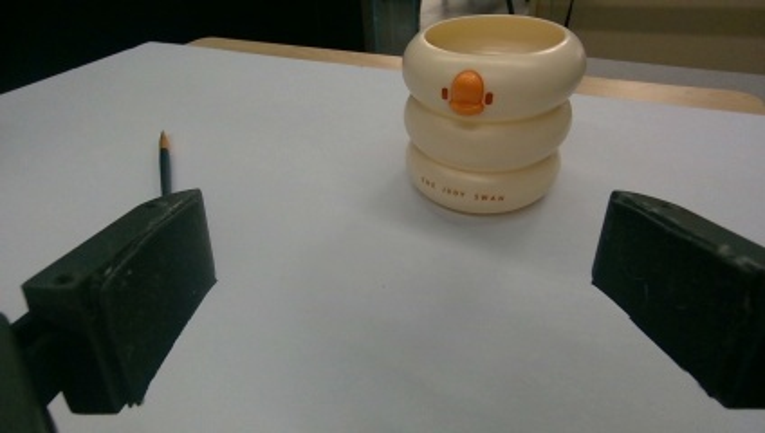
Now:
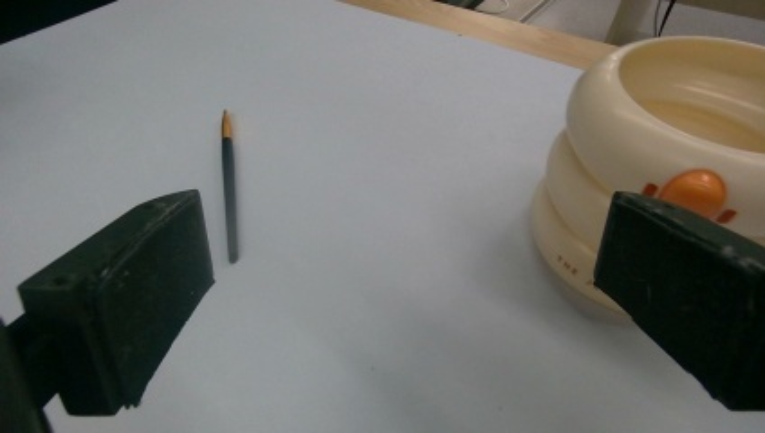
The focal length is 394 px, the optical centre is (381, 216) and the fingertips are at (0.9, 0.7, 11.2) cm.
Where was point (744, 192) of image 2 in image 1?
[495, 80]
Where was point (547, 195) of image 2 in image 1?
[411, 142]
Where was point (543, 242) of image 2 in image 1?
[413, 175]
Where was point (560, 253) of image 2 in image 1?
[422, 175]
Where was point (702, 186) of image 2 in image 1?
[472, 81]
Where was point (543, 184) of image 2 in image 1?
[410, 142]
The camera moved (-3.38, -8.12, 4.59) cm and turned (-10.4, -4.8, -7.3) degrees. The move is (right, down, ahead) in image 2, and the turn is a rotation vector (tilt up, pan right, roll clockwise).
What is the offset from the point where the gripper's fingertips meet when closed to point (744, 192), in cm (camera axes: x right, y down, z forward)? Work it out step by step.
Same point in image 1: (495, 80)
Lens distortion: small
With the camera's turn undone = (495, 80) rotated by (10.4, 4.8, 7.3) degrees = (566, 8)
Shift in y = 8 - 192 = -184 px
Pixels from centre = 8 - 216 = -208 px
Depth = (focal length * move down - pixels from centre * move ahead) / shift = (394 * (-8.12) - (-208) * 4.59) / (-184) = (-3199.28 - (-954.72)) / (-184) = -2244.56 / (-184) = 12.2 cm
Right of the camera: about 11.4 cm
Down from the camera: about -0.7 cm
From the fingertips = (right, down, depth) - fingertips = (11.4, -0.7, 12.2) - (0.9, 0.7, 11.2) = (10.5, -1.4, 1.0) cm
Is that point where the fingertips would close? no
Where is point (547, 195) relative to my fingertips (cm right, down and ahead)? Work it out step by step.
Same point in image 1: (411, 142)
Lens distortion: small
With the camera's turn undone = (411, 142) rotated by (10.4, 4.8, 7.3) degrees = (462, 70)
Shift in y = 70 - 195 = -125 px
Pixels from centre = 70 - 216 = -146 px
Depth = (focal length * move down - pixels from centre * move ahead) / shift = (394 * (-8.12) - (-146) * 4.59) / (-125) = (-3199.28 - (-670.14)) / (-125) = -2529.14 / (-125) = 20.2 cm
Right of the camera = (x - centre x) * depth / focal length = (547 - 381) * 20.2 / 394 = 8.5 cm
Down from the camera = (y - centre y) * depth / focal length = (195 - 216) * 20.2 / 394 = -1.1 cm
From the fingertips = (right, down, depth) - fingertips = (8.5, -1.1, 20.2) - (0.9, 0.7, 11.2) = (7.6, -1.8, 9.0) cm
Is that point where the fingertips would close? no
